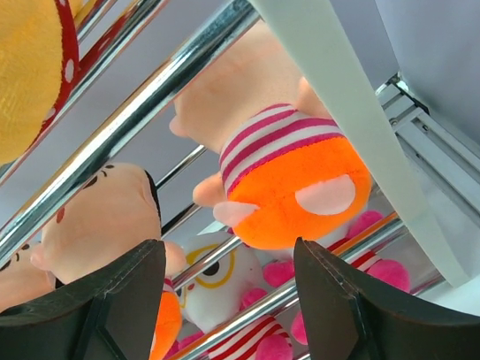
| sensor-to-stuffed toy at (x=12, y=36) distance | 10 cm |
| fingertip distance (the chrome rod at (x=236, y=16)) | 9 cm |
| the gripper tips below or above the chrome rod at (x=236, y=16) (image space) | below |
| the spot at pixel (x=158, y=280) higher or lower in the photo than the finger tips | lower |
